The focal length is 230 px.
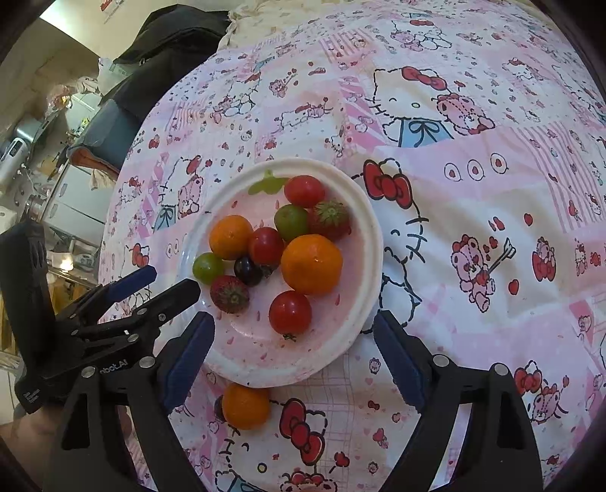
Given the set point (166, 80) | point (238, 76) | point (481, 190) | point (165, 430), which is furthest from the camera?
point (166, 80)

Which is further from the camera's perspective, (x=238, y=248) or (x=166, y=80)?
(x=166, y=80)

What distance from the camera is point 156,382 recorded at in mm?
61

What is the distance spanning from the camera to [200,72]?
428mm

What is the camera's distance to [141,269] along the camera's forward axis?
0.650 ft

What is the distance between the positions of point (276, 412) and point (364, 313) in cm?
11.3

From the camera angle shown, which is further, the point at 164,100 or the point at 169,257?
the point at 164,100

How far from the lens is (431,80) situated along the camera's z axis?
6.52 inches

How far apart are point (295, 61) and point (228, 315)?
398mm

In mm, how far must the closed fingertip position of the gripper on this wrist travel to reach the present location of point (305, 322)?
35

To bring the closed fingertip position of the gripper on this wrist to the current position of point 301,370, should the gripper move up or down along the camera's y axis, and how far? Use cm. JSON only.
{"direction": "down", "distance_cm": 4.3}

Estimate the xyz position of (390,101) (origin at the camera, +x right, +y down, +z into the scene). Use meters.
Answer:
(0.098, -0.153, 0.186)

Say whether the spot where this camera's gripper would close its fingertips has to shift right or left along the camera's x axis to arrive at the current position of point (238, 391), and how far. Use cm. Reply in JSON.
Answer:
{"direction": "left", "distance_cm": 4.2}

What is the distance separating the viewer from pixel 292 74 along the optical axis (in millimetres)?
288

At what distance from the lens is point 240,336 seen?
19.5 centimetres

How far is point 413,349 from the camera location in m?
0.08

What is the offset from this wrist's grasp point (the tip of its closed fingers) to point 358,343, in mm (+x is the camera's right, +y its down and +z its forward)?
(43, 26, 16)

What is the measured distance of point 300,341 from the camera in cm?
16.8

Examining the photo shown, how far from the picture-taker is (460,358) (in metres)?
0.10

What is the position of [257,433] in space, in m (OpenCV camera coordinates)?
(-0.031, 0.156, 0.154)

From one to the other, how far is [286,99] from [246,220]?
0.19m

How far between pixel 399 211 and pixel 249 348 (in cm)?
16.3

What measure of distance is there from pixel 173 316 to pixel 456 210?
20.3 cm

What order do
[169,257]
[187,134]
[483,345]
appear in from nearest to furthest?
1. [483,345]
2. [169,257]
3. [187,134]

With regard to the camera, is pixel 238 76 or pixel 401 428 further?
pixel 238 76

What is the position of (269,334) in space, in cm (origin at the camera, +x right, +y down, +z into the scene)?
(-2.0, 6.9, 18.6)
